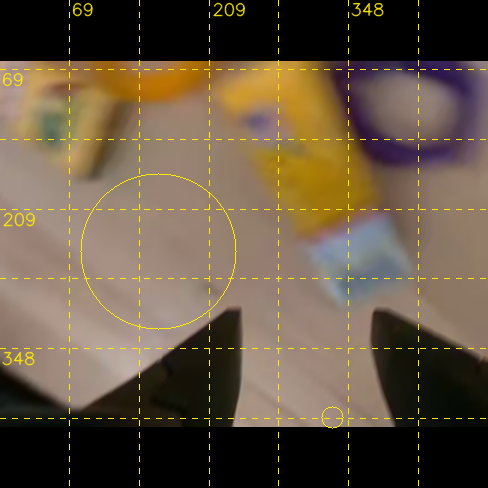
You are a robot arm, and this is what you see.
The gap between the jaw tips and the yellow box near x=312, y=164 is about 63 mm.
